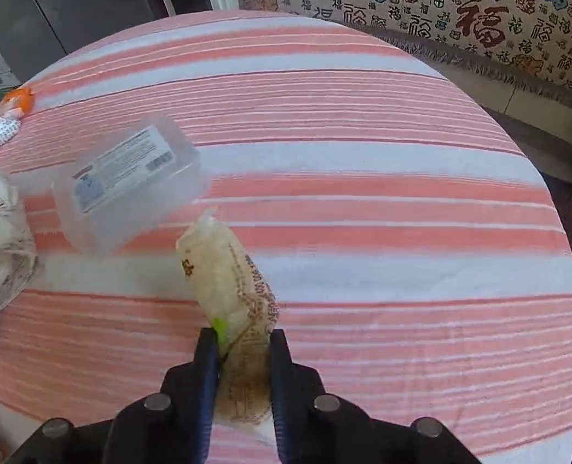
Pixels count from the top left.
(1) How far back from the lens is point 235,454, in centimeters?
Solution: 13 cm.
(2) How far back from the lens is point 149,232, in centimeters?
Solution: 18 cm.
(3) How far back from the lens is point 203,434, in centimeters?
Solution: 7 cm.
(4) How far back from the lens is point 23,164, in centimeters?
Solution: 23 cm.
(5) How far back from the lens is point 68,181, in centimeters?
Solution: 17 cm.
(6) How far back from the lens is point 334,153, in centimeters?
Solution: 20 cm.
